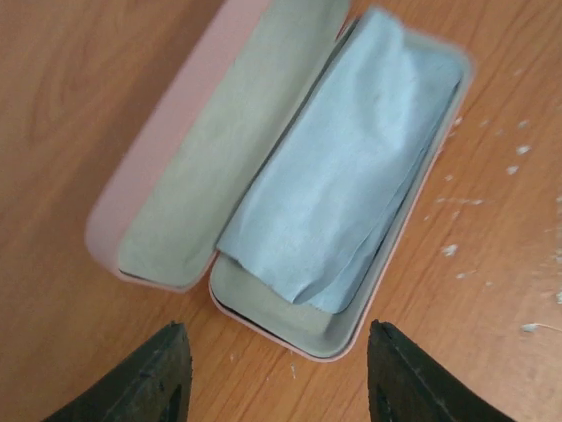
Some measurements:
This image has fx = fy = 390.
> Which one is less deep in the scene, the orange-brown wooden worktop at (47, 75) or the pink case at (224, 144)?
pink case
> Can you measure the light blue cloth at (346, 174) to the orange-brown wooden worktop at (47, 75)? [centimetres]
17.8
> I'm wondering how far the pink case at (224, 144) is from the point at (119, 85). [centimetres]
11.1
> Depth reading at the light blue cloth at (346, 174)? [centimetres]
18.8
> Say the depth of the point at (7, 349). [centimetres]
18.3
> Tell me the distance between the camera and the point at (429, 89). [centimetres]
19.5
